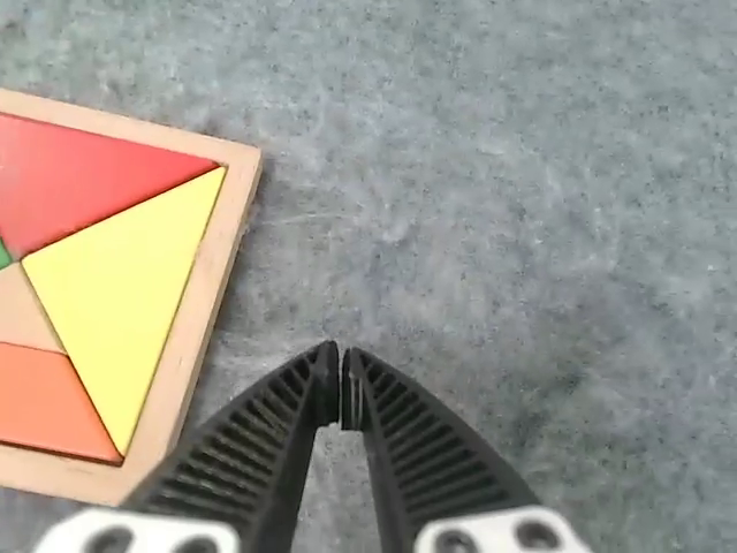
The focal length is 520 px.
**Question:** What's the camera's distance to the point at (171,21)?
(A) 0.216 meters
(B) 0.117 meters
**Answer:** A

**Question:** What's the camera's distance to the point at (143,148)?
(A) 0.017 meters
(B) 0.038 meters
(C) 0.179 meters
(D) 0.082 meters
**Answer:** C

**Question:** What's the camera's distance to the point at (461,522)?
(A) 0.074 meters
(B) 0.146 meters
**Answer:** A

